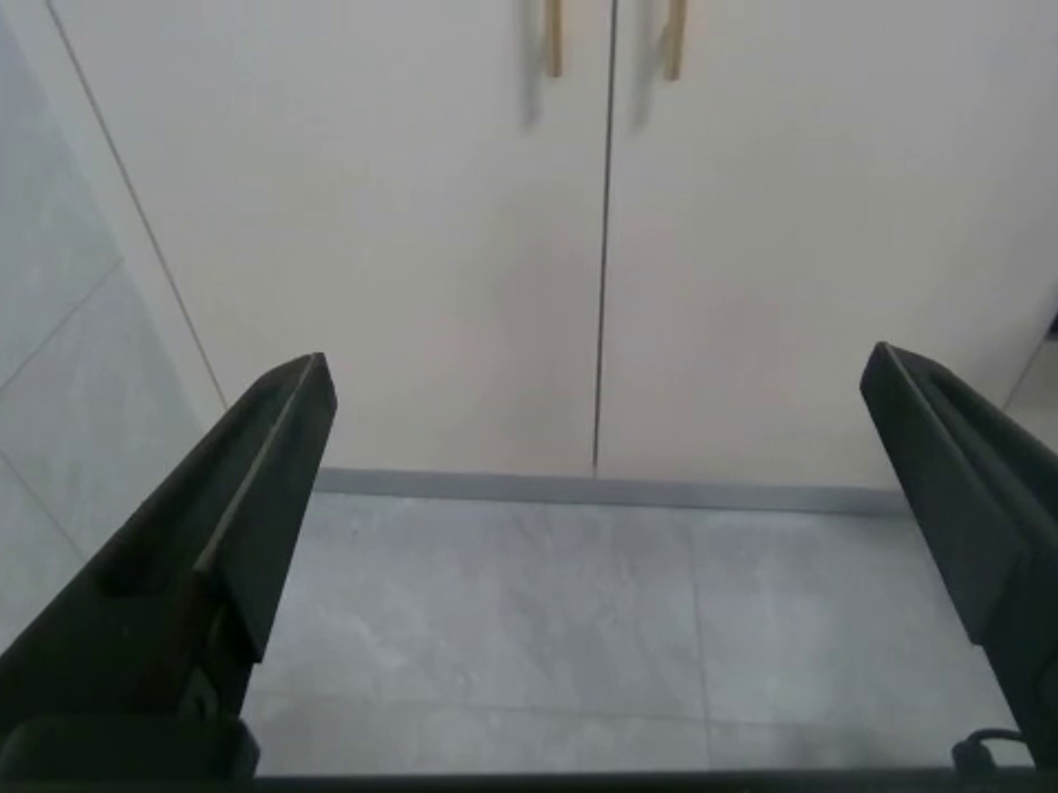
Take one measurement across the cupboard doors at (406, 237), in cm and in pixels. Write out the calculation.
Physical span ≈ 40.8 cm
Endpoints: (153, 237), (602, 237)
Apparent span = 602 - 153 = 449 px
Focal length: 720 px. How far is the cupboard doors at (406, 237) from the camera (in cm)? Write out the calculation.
Distance = focal length × physical span / apparent span = 720 × 40.8 / 449 = 65.4 cm
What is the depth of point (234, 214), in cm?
63.1
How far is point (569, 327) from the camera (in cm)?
70.3
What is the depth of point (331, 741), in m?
0.765
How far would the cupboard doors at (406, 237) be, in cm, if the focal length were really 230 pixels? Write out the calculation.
Distance = focal length × physical span / apparent span = 230 × 40.8 / 449 = 20.9 cm
